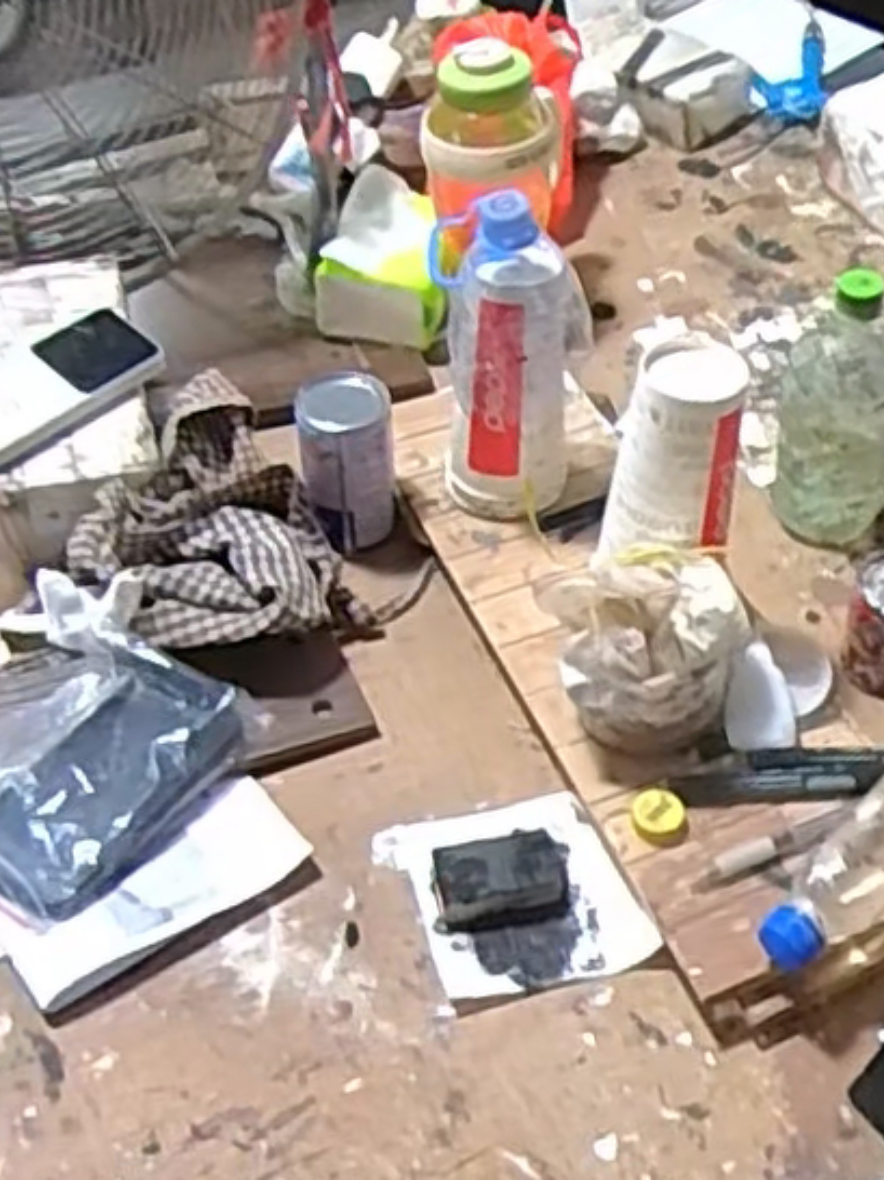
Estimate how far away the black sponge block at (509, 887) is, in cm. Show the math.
Opposite edges: (431, 882), (570, 882)
True span ≈ 8.0 cm
Span in the image = 570 - 431 = 139 px
Focal length ≈ 1310 px
Depth = focal length × true span / span in the image = 1310 × 8.0 / 139 = 75.4 cm
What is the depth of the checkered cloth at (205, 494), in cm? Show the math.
Opposite edges: (201, 372), (371, 626)
True span ≈ 20.9 cm
Span in the image = √((371 - 201)² + (626 - 372)²) = 306 px
Depth = focal length × true span / span in the image = 1310 × 20.9 / 306 = 89.5 cm
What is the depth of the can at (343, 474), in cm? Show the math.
Opposite edges: (340, 373), (349, 554)
True span ≈ 12.8 cm
Span in the image = √((349 - 340)² + (554 - 373)²) = 181 px
Depth = focal length × true span / span in the image = 1310 × 12.8 / 181 = 92.6 cm
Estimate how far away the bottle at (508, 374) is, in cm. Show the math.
Opposite edges: (512, 189), (518, 518)
True span ≈ 22.1 cm
Span in the image = √((518 - 512)² + (518 - 189)²) = 329 px
Depth = focal length × true span / span in the image = 1310 × 22.1 / 329 = 88.0 cm
